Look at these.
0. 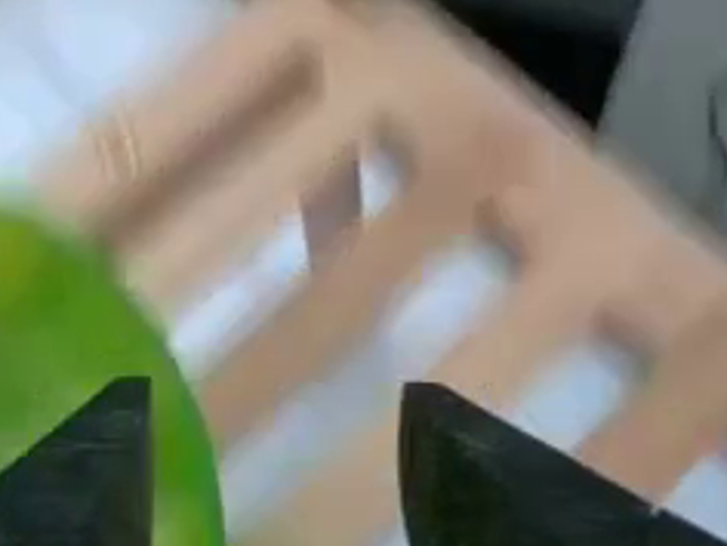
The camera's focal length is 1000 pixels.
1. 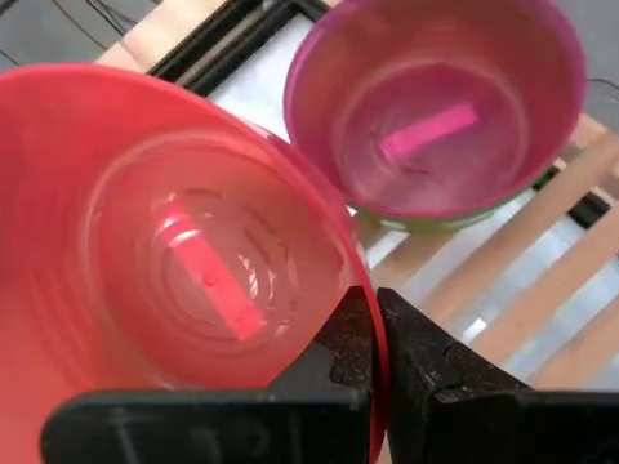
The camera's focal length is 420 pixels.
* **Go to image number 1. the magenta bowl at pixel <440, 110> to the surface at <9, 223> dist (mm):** 186
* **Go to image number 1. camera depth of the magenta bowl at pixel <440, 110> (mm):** 208
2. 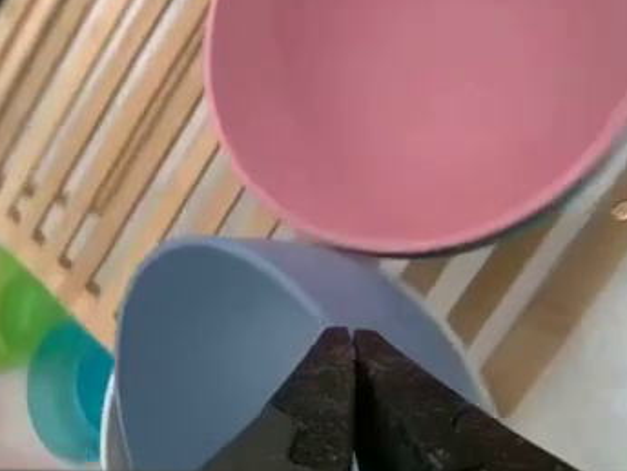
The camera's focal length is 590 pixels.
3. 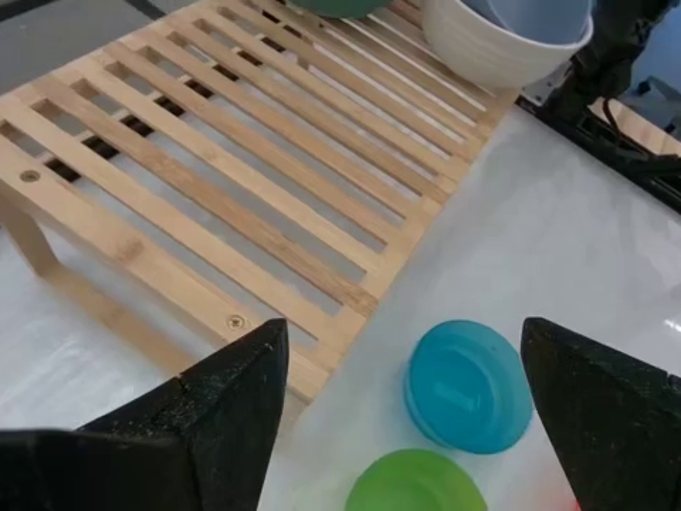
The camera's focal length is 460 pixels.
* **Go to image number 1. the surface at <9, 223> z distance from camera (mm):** 141
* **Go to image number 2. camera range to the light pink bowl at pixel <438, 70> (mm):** 228
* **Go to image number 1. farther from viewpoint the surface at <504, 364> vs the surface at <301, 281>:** surface at <504, 364>
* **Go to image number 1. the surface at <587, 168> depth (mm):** 194
